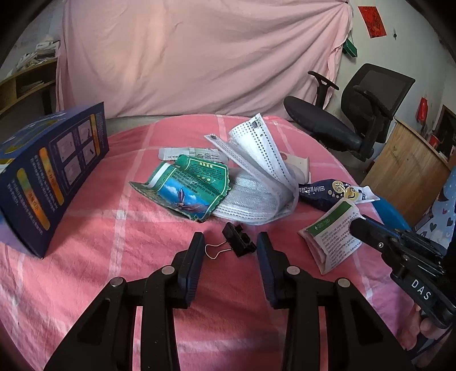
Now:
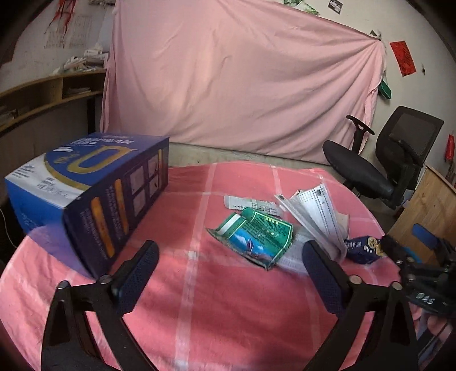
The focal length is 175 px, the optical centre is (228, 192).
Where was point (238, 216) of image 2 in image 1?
[168, 165]
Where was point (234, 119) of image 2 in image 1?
[189, 83]
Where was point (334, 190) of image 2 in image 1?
[291, 135]
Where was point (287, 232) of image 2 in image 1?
[223, 175]
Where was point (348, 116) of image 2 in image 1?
[310, 72]
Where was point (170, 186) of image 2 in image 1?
[110, 151]
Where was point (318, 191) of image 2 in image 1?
[254, 123]
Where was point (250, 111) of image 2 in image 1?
[205, 73]
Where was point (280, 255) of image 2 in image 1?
[217, 204]
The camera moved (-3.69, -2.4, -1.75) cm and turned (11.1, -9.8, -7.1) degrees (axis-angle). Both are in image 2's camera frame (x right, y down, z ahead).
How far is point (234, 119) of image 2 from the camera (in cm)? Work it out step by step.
Same point in image 1: (189, 83)
Lens distortion: too large to triangulate
Estimated depth ≈ 103.0 cm
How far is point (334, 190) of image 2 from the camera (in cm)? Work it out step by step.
Same point in image 1: (291, 135)
Lens distortion: too large to triangulate
Estimated depth ≈ 29.8 cm
